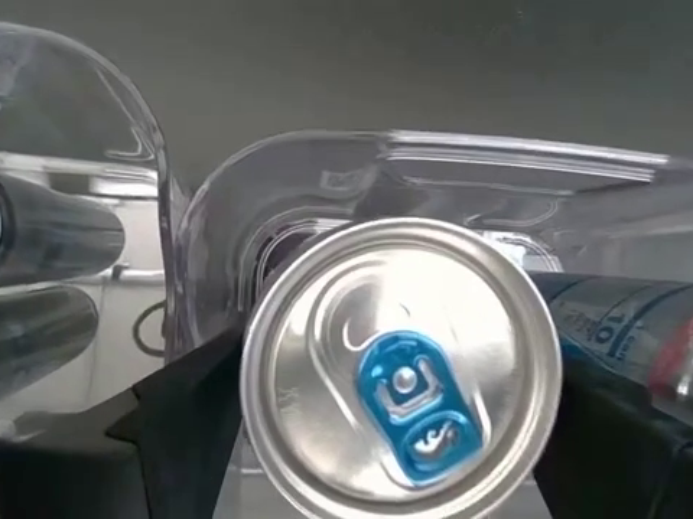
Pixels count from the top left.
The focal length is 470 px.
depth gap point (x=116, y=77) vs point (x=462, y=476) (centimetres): 12.9
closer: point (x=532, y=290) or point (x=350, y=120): point (x=532, y=290)
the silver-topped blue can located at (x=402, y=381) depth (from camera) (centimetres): 7.7
